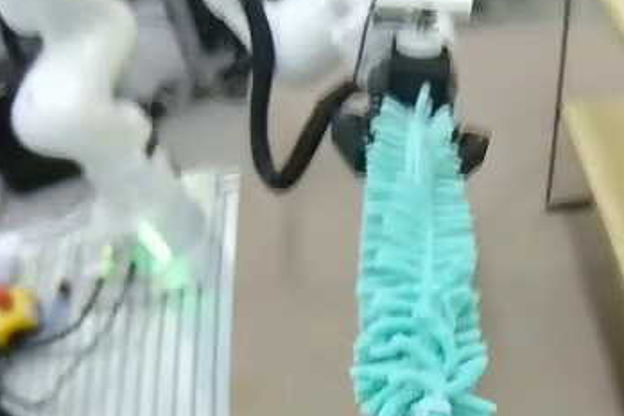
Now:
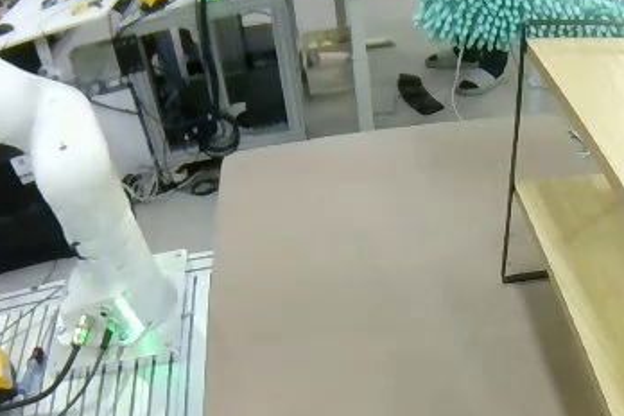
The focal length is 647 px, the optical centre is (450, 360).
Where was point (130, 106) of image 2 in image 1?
[161, 13]
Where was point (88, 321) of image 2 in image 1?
[114, 252]
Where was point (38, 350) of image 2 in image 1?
[64, 282]
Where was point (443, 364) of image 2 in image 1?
[481, 301]
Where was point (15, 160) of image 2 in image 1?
hidden
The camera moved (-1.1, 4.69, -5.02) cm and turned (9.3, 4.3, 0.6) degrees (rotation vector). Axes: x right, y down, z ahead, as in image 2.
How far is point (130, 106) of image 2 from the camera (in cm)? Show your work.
Match in image 1: (161, 13)
Lens distortion: too large to triangulate
Depth by eye ≈ 213.7 cm
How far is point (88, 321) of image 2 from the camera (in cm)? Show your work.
Match in image 1: (114, 252)
Lens distortion: too large to triangulate
Depth by eye ≈ 91.5 cm
